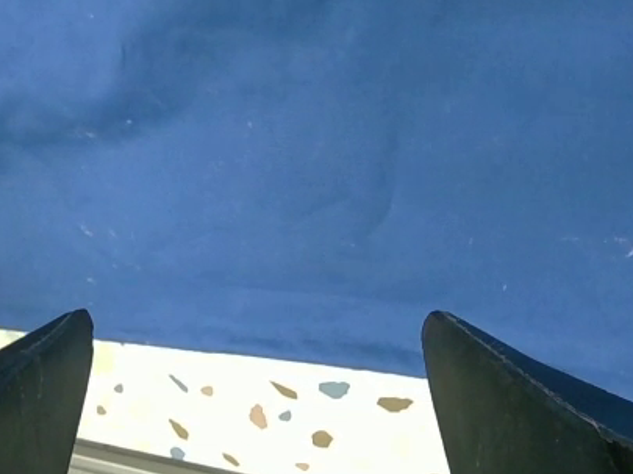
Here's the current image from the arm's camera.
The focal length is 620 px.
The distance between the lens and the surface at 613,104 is 20.3 centimetres.
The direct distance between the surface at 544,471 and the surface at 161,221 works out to 23.2 centimetres.
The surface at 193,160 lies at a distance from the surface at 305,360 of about 11.0 centimetres.
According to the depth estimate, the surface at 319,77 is 23.3 centimetres from the camera.
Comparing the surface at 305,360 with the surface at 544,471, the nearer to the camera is the surface at 544,471.
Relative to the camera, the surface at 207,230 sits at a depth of 28.4 centimetres.
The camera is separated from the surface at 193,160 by 27.0 centimetres.
